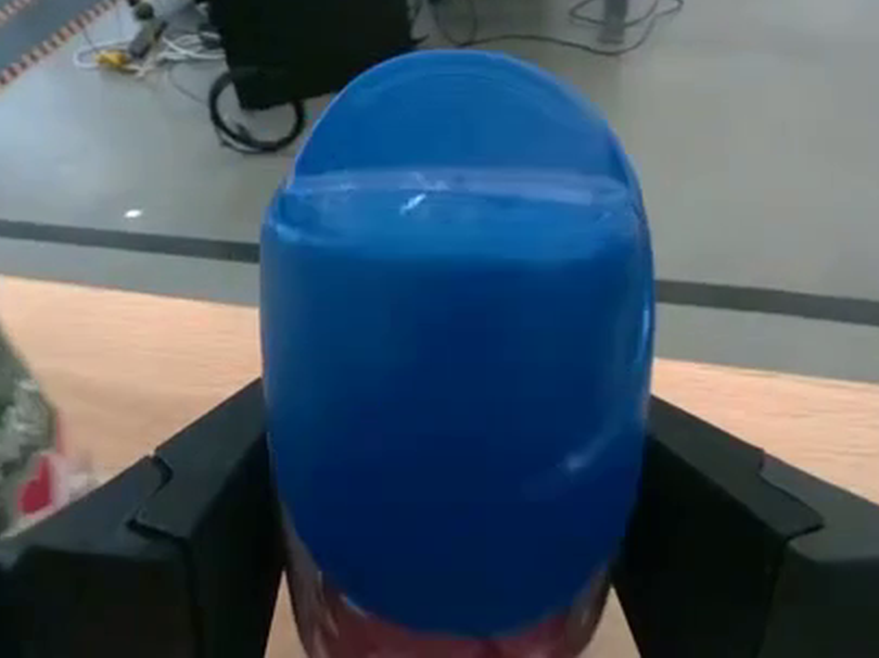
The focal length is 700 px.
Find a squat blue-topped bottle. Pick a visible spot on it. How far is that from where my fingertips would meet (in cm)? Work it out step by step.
Where the fingertips would meet: pixel (444, 393), depth: about 10.9 cm
Squat blue-topped bottle: pixel (461, 331), depth: about 6.6 cm
Ahead = object depth - fingertip depth = 6.6 - 10.9 = -4.3 cm
Right of the fingertips: about -0.3 cm
Down from the fingertips: about -1.3 cm
Distance = sqrt(ahead^2 + right^2 + down^2) = sqrt((-4.3)^2 + (-0.3)^2 + (-1.3)^2) = 4.5 cm
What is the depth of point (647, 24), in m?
2.492
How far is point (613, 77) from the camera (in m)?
2.249
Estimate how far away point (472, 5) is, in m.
2.793
